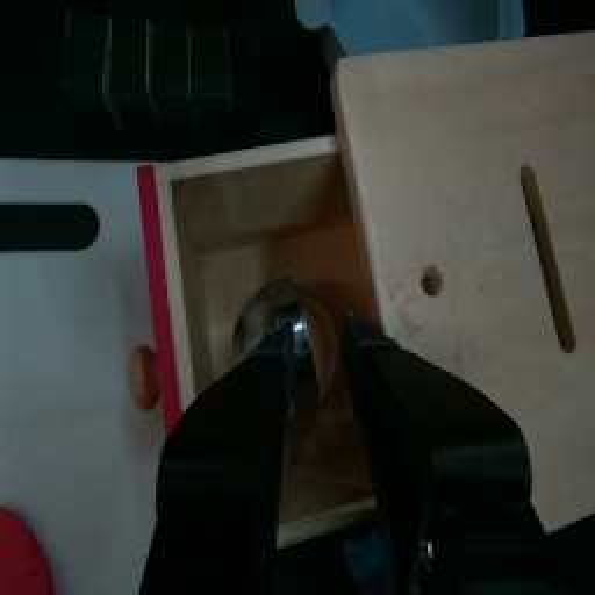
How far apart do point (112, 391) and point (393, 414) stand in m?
0.174

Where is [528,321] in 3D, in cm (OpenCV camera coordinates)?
(9.0, 0.7, 14.1)

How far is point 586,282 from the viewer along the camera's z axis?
149 mm

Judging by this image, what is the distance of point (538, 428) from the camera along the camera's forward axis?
0.136m

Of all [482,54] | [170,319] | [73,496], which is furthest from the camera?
[73,496]

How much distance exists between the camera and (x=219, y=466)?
7.1cm

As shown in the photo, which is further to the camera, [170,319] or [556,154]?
[556,154]

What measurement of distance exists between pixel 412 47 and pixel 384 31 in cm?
2.3

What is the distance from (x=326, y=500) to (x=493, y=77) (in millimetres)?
151

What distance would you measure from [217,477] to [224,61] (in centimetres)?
19.4

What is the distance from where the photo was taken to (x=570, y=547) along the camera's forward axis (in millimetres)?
251

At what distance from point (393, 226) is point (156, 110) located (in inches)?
6.04

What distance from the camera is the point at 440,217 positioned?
140 millimetres

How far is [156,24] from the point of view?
0.208 meters

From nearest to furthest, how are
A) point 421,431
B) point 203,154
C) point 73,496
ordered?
1. point 421,431
2. point 73,496
3. point 203,154

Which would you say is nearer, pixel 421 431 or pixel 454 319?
pixel 421 431

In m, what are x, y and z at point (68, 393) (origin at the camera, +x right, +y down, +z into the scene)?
(-0.128, 0.040, 0.201)

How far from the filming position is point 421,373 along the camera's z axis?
0.316 feet

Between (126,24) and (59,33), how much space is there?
63 millimetres

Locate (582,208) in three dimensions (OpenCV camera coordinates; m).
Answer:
(0.122, -0.029, 0.154)

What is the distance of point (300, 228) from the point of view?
221 mm

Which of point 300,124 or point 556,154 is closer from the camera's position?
point 556,154

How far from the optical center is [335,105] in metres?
0.145
